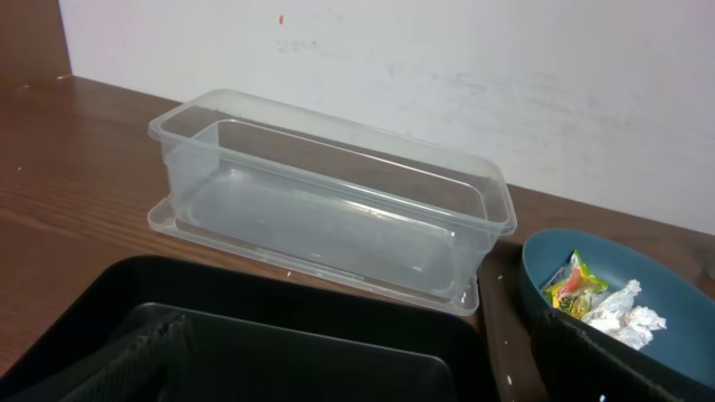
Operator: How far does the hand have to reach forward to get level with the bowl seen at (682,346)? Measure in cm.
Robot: 17.9 cm
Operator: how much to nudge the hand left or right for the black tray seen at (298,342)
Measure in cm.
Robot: left 4.6 cm
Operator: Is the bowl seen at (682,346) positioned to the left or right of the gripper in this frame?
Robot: right
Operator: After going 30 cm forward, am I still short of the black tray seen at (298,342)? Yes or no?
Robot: no
